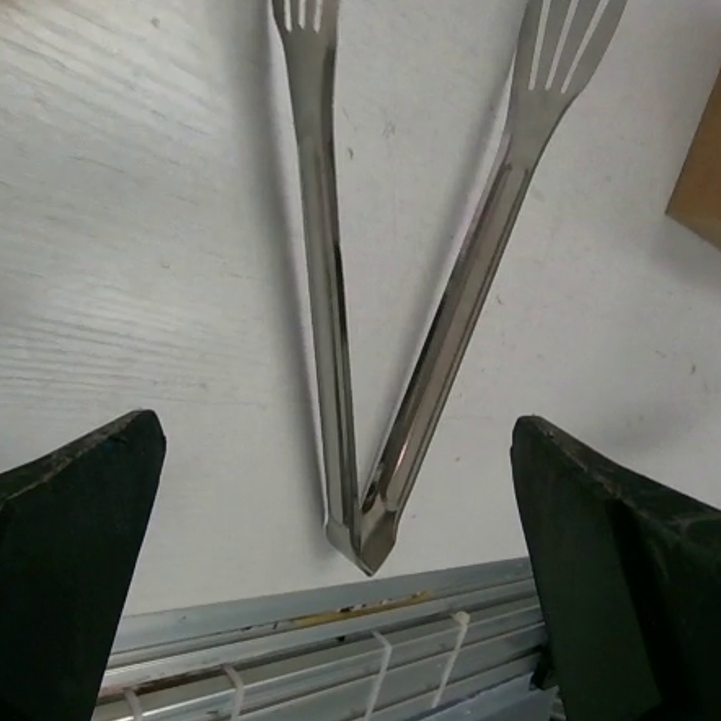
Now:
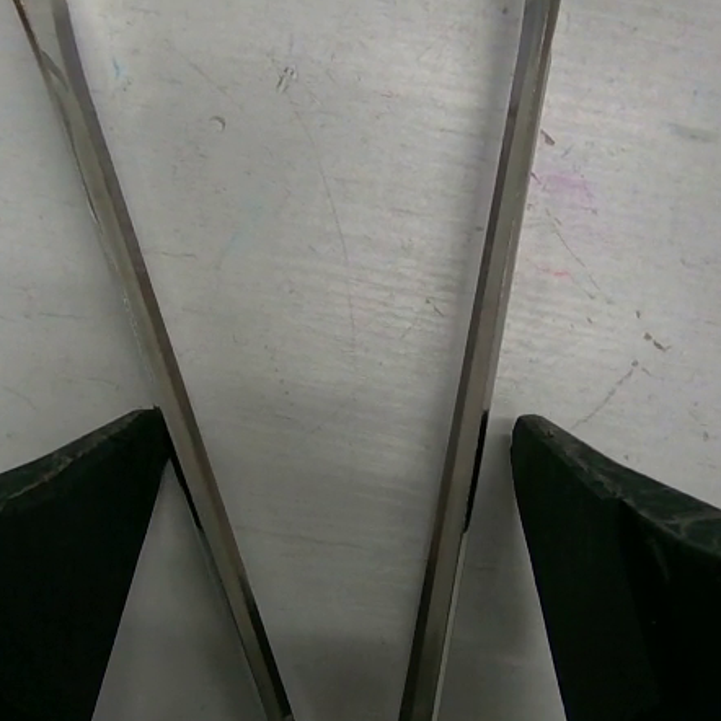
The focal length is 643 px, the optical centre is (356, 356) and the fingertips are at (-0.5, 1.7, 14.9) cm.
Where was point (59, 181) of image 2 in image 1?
[250, 178]
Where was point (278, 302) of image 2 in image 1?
[359, 273]
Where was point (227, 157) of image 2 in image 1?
[350, 178]
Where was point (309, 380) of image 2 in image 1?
[364, 317]
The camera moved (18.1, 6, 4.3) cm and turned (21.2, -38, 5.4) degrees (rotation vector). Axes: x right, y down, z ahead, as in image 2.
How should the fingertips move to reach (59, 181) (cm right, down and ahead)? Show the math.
In image 1: (250, 178)
Lens distortion: small
Corrected for the turn = (250, 178) rotated by (-21.2, 38, -5.4) degrees = (702, 412)
Shift in x = 702 - 59 = 643 px
Pixels from centre = 702 - 356 = 346 px
Depth = (focal length * move right - pixels from centre * move ahead) / shift = (643 * 18.1 - 346 * 4.3) / 643 = (11638.3 - 1487.8) / 643 = 10150.5 / 643 = 15.8 cm
Right of the camera = (x - centre x) * depth / focal length = (59 - 356) * 15.8 / 643 = -7.3 cm
Down from the camera = (y - centre y) * depth / focal length = (181 - 356) * 15.8 / 643 = -4.3 cm
Offset = (right, down, depth) - fingertips = (-7.3, -4.3, 15.8) - (-0.5, 1.7, 14.9) = (-6.8, -6.0, 0.9) cm
Would closing now pinch that exact spot? no
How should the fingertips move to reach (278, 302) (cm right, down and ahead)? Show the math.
In image 1: (359, 273)
Lens distortion: small
Corrected for the turn = (359, 273) rotated by (-21.2, 38, -5.4) degrees = (878, 510)
Shift in x = 878 - 278 = 600 px
Pixels from centre = 878 - 356 = 522 px
Depth = (focal length * move right - pixels from centre * move ahead) / shift = (643 * 18.1 - 522 * 4.3) / 600 = (11638.3 - 2244.6) / 600 = 9393.7 / 600 = 15.7 cm
Right of the camera = (x - centre x) * depth / focal length = (278 - 356) * 15.7 / 643 = -1.9 cm
Down from the camera = (y - centre y) * depth / focal length = (302 - 356) * 15.7 / 643 = -1.3 cm
Offset = (right, down, depth) - fingertips = (-1.9, -1.3, 15.7) - (-0.5, 1.7, 14.9) = (-1.4, -3.0, 0.8) cm
Would closing now pinch that exact spot? no
